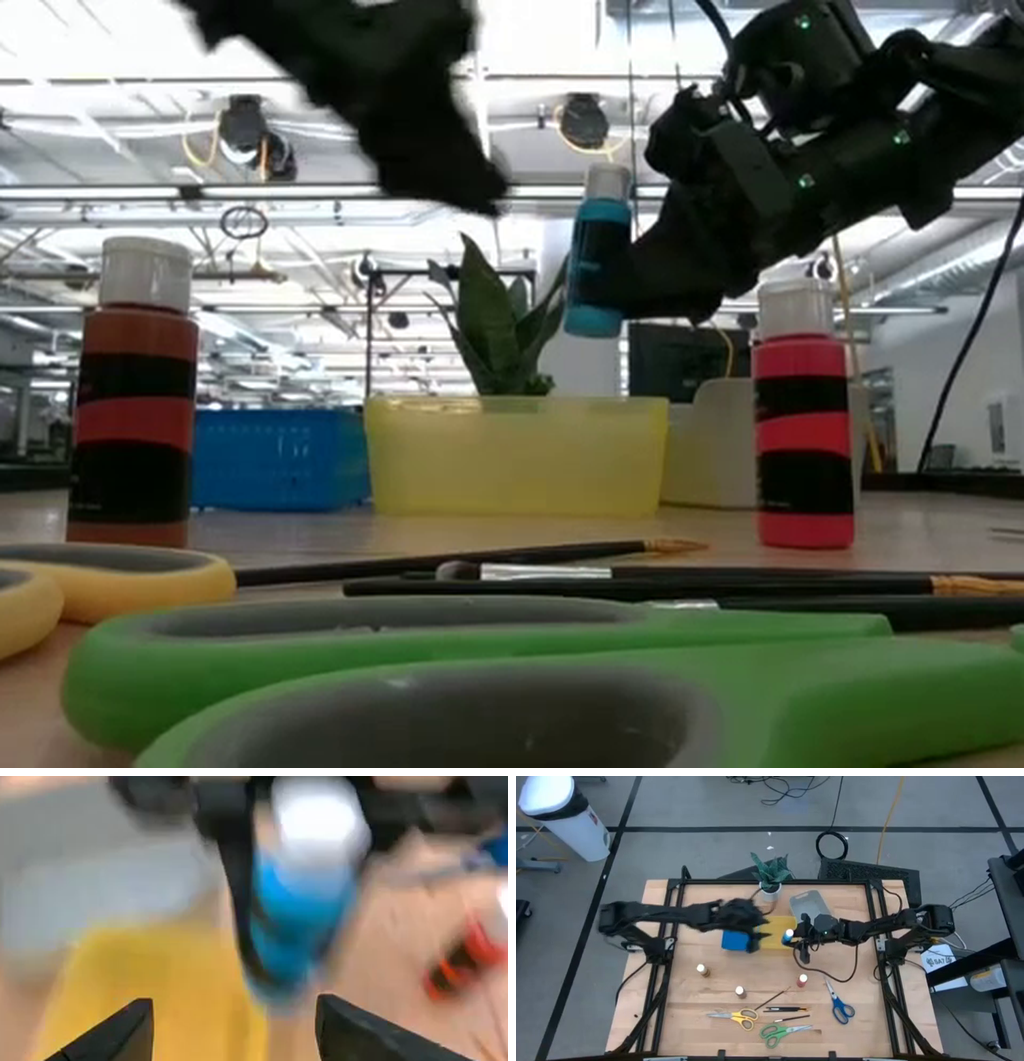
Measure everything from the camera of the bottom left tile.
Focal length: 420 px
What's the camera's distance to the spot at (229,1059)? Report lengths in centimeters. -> Approx. 28.2 centimeters.
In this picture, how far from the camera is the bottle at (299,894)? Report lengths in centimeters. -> Approx. 14.7 centimeters.
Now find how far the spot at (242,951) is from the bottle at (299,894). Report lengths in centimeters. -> Approx. 5.2 centimeters.
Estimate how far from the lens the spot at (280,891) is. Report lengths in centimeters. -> Approx. 14.9 centimeters.
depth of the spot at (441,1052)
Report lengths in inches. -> Approx. 3.0 inches.
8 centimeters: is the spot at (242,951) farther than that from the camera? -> Yep.
